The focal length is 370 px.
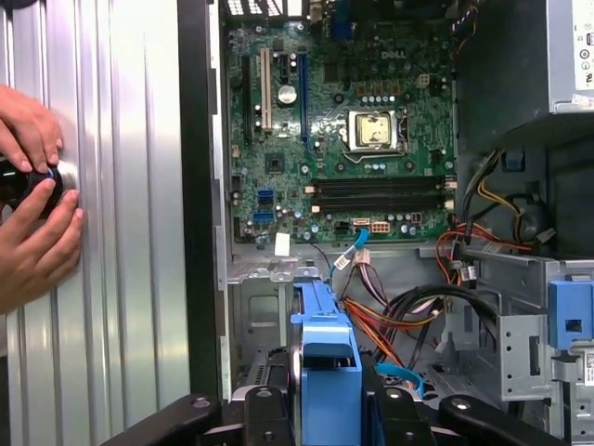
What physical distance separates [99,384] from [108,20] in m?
0.421

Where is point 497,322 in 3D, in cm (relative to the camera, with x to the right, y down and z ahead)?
(14.3, 6.8, 25.9)

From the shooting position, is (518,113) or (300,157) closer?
(518,113)

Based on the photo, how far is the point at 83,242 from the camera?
1.383 ft

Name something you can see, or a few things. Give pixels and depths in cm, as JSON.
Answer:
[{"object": "small black knob", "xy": [28, 181], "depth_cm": 37.6}, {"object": "green motherboard", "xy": [343, 122], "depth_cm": 40.1}, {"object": "blue rail", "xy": [325, 373], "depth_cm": 12.0}]

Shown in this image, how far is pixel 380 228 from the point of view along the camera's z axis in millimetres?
392

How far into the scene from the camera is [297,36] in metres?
0.402

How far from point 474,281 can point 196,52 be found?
1.042 feet

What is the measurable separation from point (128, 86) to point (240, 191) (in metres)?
0.183

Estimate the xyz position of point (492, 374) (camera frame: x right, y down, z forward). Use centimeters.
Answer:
(17.9, 13.5, 33.3)

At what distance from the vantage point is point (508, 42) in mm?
305

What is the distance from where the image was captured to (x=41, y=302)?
42.1 cm

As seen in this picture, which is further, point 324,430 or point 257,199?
point 257,199

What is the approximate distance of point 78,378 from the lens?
0.422 m

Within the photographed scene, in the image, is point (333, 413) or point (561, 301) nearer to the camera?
point (333, 413)

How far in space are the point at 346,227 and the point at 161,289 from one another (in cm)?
22.2

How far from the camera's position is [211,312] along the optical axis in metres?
0.247

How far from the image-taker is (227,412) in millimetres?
108
